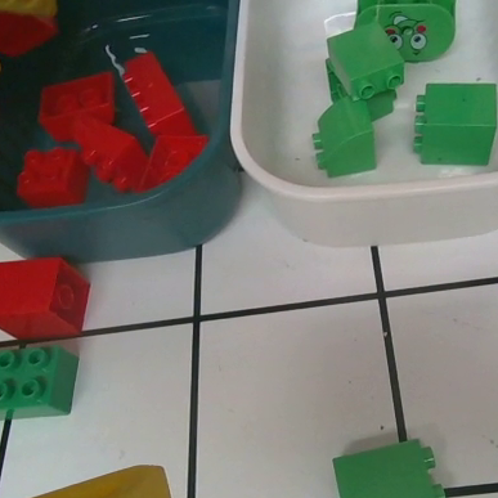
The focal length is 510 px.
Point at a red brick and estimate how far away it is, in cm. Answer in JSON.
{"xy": [34, 296], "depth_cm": 25.6}
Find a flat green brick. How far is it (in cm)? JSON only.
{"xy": [1, 382], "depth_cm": 24.5}
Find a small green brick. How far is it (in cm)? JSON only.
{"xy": [386, 484], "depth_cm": 21.1}
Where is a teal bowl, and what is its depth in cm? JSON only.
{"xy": [83, 228], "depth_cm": 24.7}
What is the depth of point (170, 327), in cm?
27.4
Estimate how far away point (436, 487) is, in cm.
21.3
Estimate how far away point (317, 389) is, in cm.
24.8
